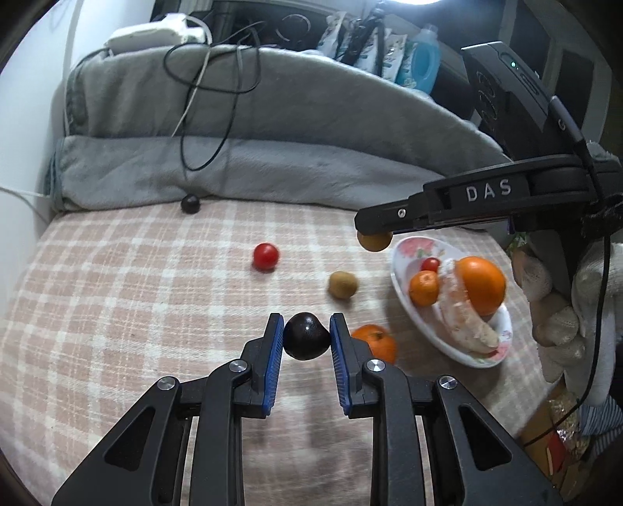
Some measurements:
(1) If you cropped inward from the right edge of this photo, which would be cut off first, the peeled pomelo segment or the dark fruit at pixel (306, 338)?
Solution: The peeled pomelo segment
(2) Assuming the lens faces north, is the dark fruit at pixel (306, 338) west or east of the peeled pomelo segment?
Solution: West
(3) Trimming one side off the image so that the flowered plate at pixel (414, 250) stays in, which side goes, the right or left?
Solution: Left
